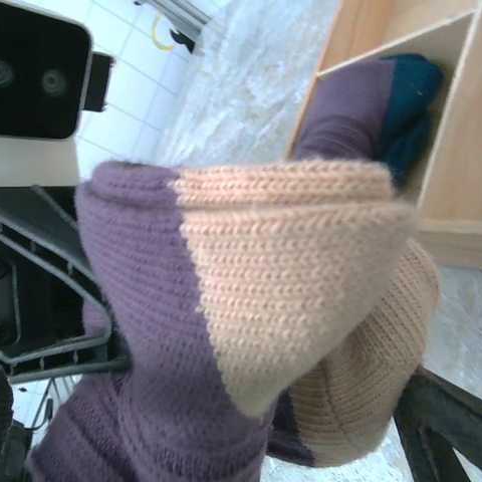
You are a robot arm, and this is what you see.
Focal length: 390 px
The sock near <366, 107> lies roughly 8 inches from the fingertips.
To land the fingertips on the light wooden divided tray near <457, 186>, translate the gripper 5 inches to the right, 1 inch up and 4 inches forward.
